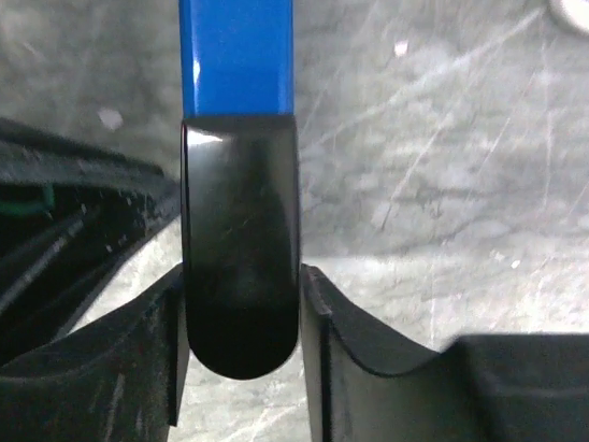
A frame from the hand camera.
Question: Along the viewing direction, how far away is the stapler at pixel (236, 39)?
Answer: 4.0 in.

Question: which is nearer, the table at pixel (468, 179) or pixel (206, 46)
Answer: Pixel (206, 46).

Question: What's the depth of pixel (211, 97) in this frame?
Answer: 4.1 in.

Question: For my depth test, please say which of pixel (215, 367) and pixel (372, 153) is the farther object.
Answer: Pixel (372, 153).

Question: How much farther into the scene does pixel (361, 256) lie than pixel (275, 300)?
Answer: 2.6 in.

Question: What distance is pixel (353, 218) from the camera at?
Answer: 6.8 in.

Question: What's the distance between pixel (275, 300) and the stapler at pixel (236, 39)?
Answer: 2.4 in.

